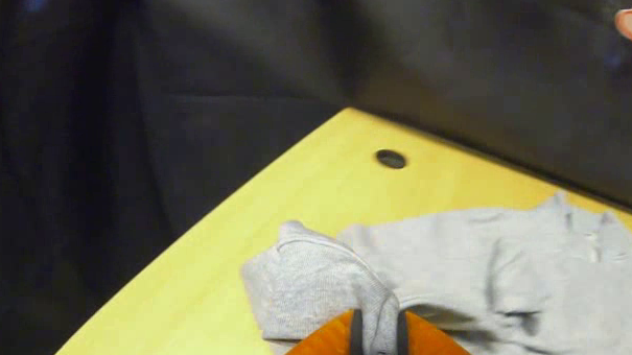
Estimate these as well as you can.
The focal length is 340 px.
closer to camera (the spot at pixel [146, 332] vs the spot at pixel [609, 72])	the spot at pixel [146, 332]
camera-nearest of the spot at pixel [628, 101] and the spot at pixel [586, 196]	the spot at pixel [628, 101]
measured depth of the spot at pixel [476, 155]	52.7 cm
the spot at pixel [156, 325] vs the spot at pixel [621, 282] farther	the spot at pixel [621, 282]
